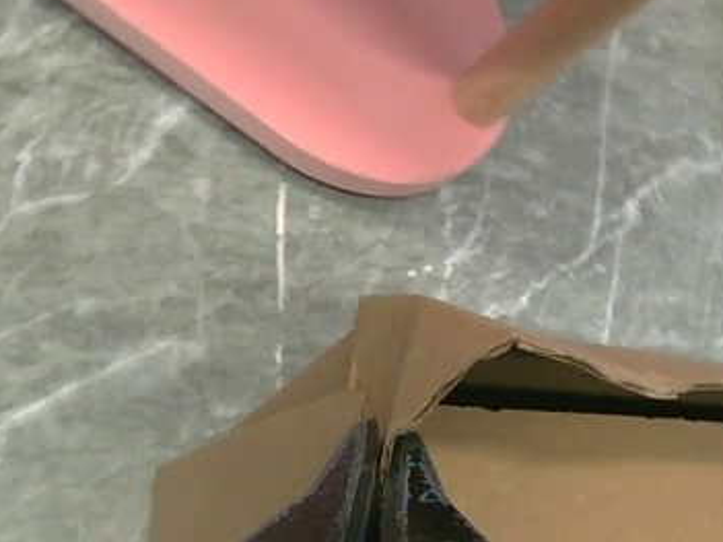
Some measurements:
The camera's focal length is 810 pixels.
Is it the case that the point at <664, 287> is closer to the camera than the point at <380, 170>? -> Nope.
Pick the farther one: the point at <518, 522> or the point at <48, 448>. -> The point at <48, 448>.
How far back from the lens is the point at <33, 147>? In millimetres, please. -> 338mm.
